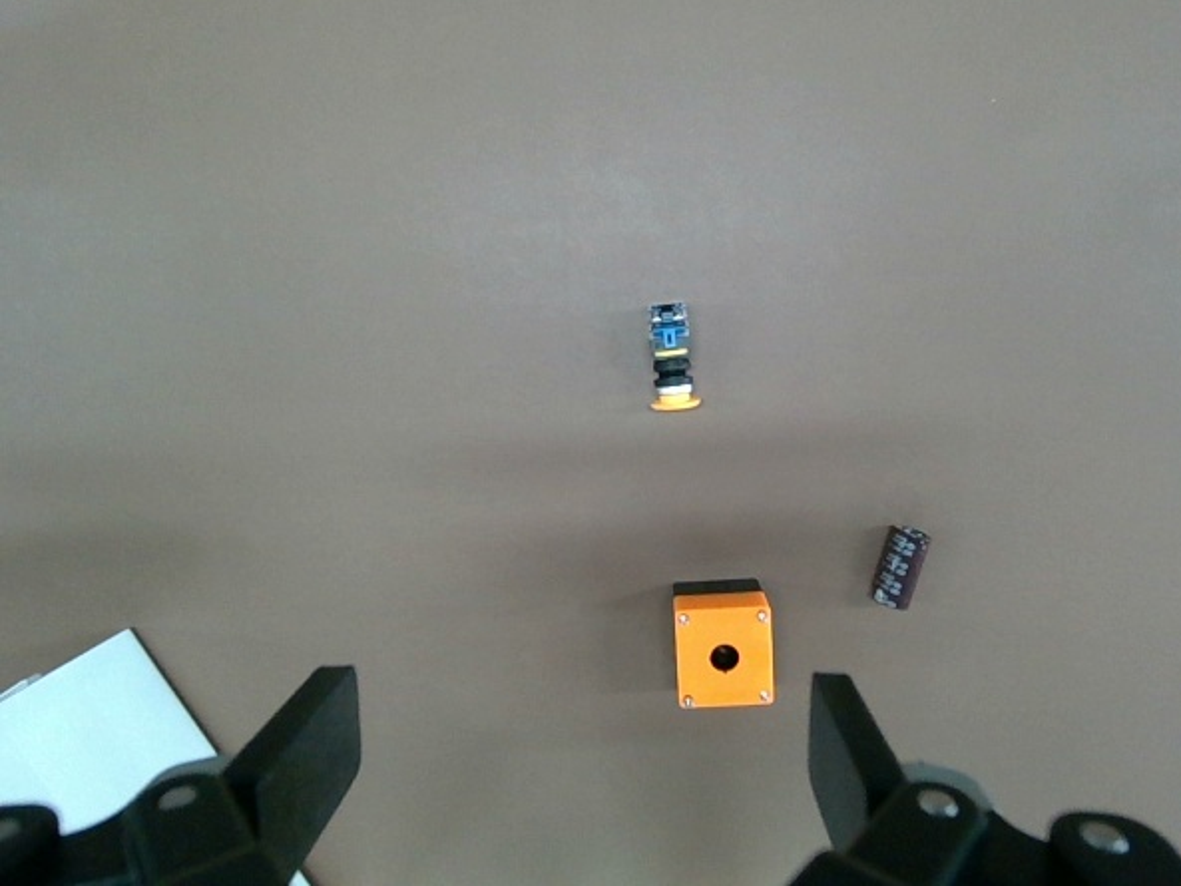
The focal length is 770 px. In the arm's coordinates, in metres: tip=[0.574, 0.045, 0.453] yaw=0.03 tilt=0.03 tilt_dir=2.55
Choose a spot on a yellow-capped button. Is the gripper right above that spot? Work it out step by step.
Yellow-capped button: pixel (674, 359)
Going straight down, the gripper lands at: (637, 430)
Offset right in the image ≈ 0.028 m
Offset up in the image ≈ 0.057 m
Image right, in the arm's axes = (cos(yaw), sin(yaw)) = (cos(0.03), sin(0.03)) = (1.000, 0.030)
Image up, in the arm's axes = (-sin(yaw), cos(yaw)) = (-0.030, 1.000)
Move = offset right × image right + offset up × image up = 0.028 × (1.000, 0.030) + 0.057 × (-0.030, 1.000) = (0.026, 0.058) m
Goal = tip + move = (0.574, 0.045) + (0.026, 0.058) = (0.600, 0.103) m
Distance to move = √(0.026² + 0.058²) = 0.064 m
Lined up (within 0.02 m)? 0.064 ≥ 0.02, so no
